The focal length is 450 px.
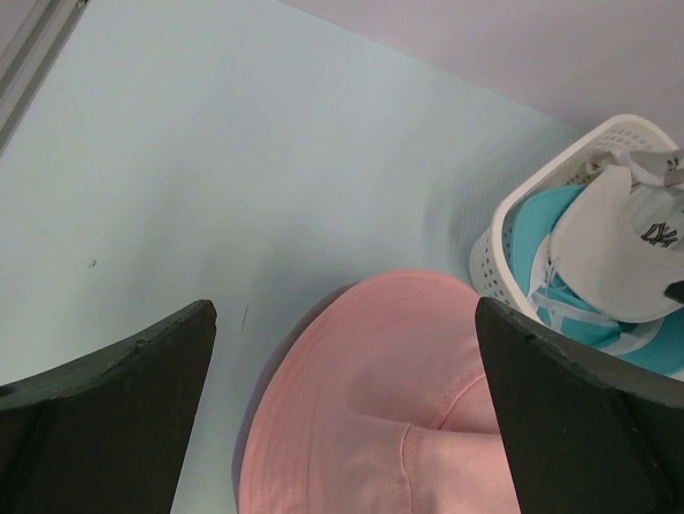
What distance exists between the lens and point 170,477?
0.369ft

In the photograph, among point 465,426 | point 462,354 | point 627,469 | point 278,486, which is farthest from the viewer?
point 278,486

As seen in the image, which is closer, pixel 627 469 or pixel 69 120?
pixel 627 469

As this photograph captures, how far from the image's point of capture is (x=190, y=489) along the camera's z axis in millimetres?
364

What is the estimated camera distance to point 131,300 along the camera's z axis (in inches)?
15.54

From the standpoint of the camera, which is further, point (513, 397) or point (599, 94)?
point (599, 94)

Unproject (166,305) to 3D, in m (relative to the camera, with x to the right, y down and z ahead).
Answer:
(-0.157, 0.043, 0.402)

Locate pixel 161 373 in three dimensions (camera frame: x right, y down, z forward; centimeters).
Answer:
(-4.3, 2.8, 10.7)

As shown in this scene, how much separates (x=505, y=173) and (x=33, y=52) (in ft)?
1.779

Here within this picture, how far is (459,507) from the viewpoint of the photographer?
0.182 meters

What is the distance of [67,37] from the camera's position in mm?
457

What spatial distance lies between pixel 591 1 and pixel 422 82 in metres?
0.200

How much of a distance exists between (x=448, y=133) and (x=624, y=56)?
0.222 metres

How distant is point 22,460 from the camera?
6.3 cm

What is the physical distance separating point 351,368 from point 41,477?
19.9cm

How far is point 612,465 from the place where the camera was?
0.240 feet

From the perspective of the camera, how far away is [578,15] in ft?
1.603

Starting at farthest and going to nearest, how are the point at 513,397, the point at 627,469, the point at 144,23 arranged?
the point at 144,23
the point at 513,397
the point at 627,469

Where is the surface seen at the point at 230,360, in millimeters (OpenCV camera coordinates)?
(-100, 93, 404)

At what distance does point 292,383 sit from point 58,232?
261mm

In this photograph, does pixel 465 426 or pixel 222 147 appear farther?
pixel 222 147

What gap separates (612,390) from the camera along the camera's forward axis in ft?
0.243

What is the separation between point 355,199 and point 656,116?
0.445 metres
